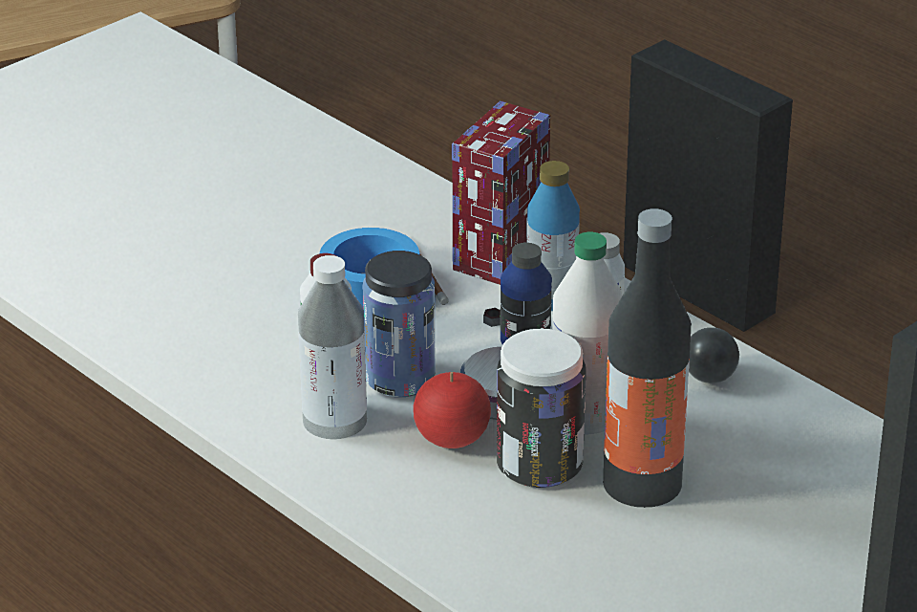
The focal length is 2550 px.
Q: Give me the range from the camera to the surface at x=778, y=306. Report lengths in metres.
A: 4.08m from the camera.
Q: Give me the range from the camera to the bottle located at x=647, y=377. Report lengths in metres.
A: Roughly 2.34m from the viewpoint.
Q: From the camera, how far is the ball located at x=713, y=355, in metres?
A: I'd estimate 2.55m.
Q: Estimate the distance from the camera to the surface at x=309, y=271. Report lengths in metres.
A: About 2.76m from the camera.
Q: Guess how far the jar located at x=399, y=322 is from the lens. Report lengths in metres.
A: The camera is 2.51m from the jar located at x=399, y=322.
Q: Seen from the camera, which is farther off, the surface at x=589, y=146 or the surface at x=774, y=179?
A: The surface at x=589, y=146 lies farther out.
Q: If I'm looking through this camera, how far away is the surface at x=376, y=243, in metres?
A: 2.74m or so.
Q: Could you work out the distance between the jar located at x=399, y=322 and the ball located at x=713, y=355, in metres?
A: Close to 0.32m.
